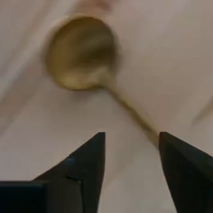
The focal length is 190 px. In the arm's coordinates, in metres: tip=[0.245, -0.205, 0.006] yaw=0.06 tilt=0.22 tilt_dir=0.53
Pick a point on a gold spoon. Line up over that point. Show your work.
Gold spoon: at (81, 53)
Where the gripper would land: (127, 131)
Error right in the image ~ -0.027 m
Error up in the image ~ 0.049 m
Image right, in the arm's axes = (cos(yaw), sin(yaw)) = (cos(0.06), sin(0.06)) = (0.998, 0.060)
Image up, in the arm's axes = (-sin(yaw), cos(yaw)) = (-0.060, 0.998)
Move = error right * image right + error up * image up = -0.027 * (0.998, 0.060) + 0.049 * (-0.060, 0.998) = (-0.030, 0.047) m
Goal = tip + move = (0.245, -0.205) + (-0.030, 0.047) = (0.215, -0.158) m
Distance to move = sqrt((-0.030)**2 + 0.047**2) = 0.056 m
Lined up already (within 0.02 m)? 0.056 >= 0.02, so no
